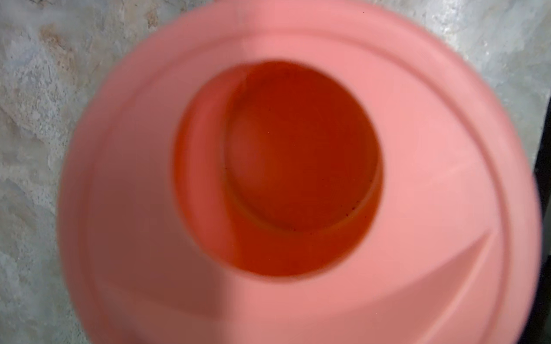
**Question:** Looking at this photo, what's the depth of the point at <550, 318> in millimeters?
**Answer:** 169

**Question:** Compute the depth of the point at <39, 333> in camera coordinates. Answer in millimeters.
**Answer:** 226

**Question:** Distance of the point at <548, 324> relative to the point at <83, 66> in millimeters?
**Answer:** 309

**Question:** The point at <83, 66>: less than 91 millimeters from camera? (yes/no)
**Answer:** no

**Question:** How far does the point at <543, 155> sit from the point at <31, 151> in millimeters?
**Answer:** 312

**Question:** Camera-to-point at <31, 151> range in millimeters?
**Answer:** 191

